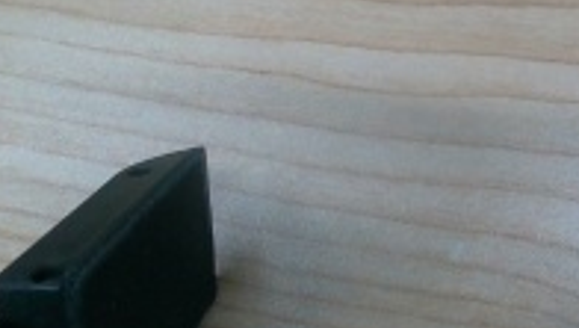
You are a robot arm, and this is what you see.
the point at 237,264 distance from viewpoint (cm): 12.5
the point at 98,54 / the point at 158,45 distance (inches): 0.5
